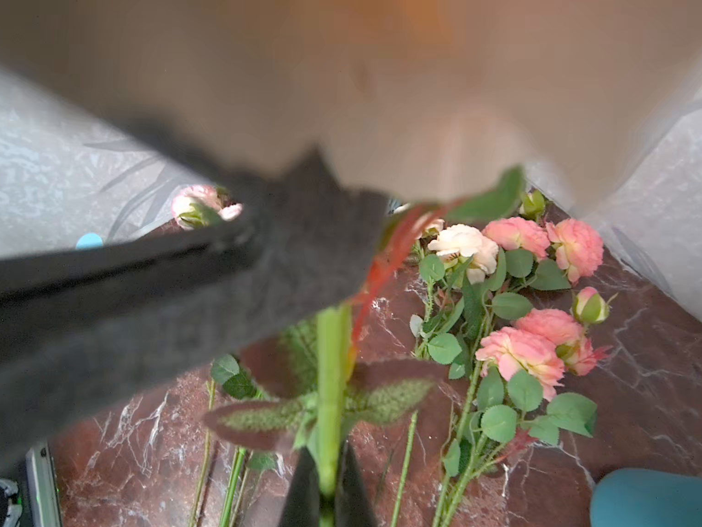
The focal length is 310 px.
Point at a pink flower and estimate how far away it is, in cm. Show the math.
Position in the image: (577, 240)
Endpoints: (569, 219), (587, 275)
Size in pixels = √((587 - 569)² + (275 - 219)²) = 59 px
Actual size ≈ 6.2 cm
Distance = focal length × actual size / size in pixels = 310 × 6.2 / 59 = 32.6 cm
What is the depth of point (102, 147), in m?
0.435
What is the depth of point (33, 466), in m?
0.360
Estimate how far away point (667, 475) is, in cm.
25.9
